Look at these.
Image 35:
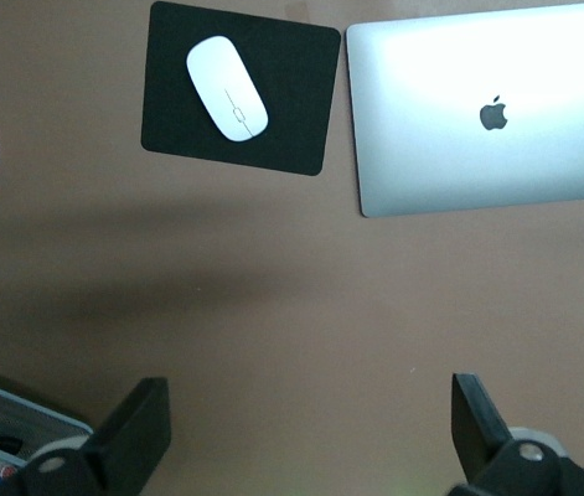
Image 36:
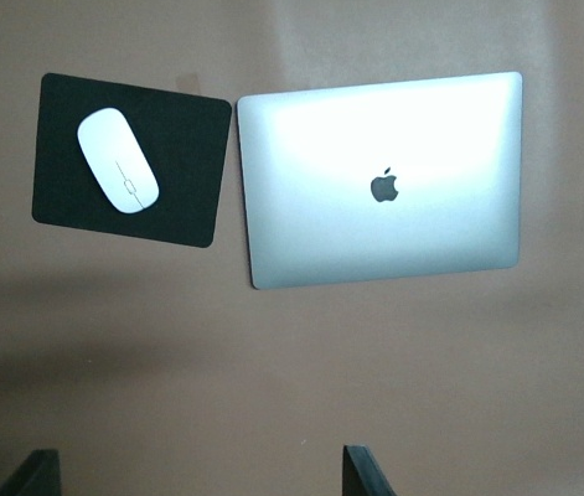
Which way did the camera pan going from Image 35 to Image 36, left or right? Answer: right
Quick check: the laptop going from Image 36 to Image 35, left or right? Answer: right
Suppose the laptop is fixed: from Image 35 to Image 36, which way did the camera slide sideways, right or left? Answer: right
